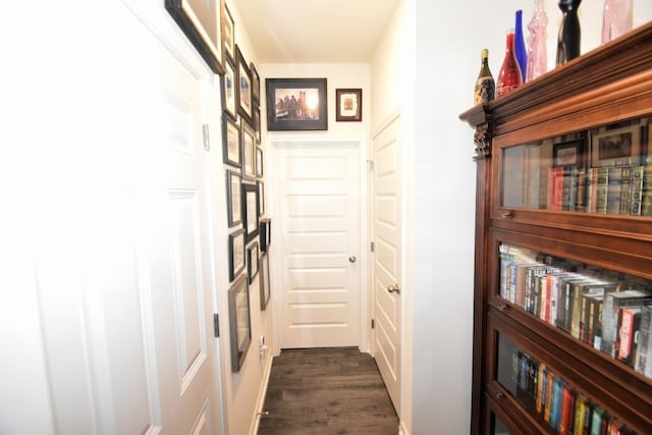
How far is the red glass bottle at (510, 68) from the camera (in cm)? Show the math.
Edge pixels: (513, 31), (502, 96)
Actual size ≈ 28.0 cm
Apparent size = √((513 - 502)² + (96 - 31)²) = 66 px
Focal length ≈ 280 px
Depth = focal length · actual size / apparent size = 280 · 28.0 / 66 = 118.8 cm
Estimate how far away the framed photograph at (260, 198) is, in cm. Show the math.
Edge pixels: (259, 180), (262, 215)
Actual size ≈ 29.4 cm
Apparent size = √((262 - 259)² + (215 - 180)²) = 35 px
Depth = focal length · actual size / apparent size = 280 · 29.4 / 35 = 235.2 cm
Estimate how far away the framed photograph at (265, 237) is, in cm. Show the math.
Edge pixels: (265, 217), (265, 252)
Actual size ≈ 29.1 cm
Apparent size = 252 - 217 = 35 px
Depth = focal length · actual size / apparent size = 280 · 29.1 / 35 = 232.8 cm
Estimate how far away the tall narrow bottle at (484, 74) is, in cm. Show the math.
Edge pixels: (484, 48), (484, 103)
Actual size ≈ 25.3 cm
Apparent size = 103 - 48 = 55 px
Depth = focal length · actual size / apparent size = 280 · 25.3 / 55 = 128.8 cm
